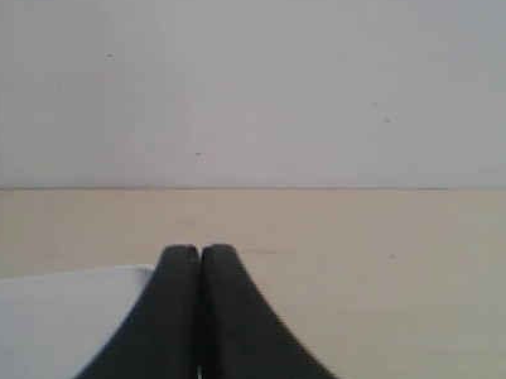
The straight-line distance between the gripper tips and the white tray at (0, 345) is 419 millimetres.
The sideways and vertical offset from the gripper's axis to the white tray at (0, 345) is 147 millimetres left and 260 millimetres down.
